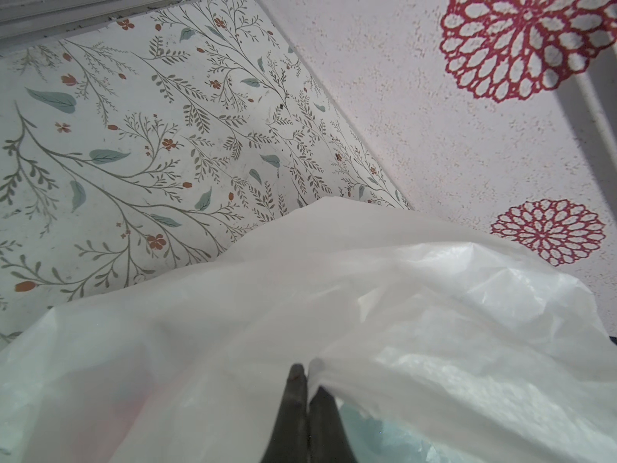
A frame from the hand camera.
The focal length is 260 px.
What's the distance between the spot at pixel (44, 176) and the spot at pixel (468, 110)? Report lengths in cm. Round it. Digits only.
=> 56
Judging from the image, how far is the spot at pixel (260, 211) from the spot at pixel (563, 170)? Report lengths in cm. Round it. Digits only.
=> 50
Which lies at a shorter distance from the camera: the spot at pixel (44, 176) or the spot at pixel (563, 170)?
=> spot at pixel (44, 176)
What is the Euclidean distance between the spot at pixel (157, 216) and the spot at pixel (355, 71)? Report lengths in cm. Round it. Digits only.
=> 41
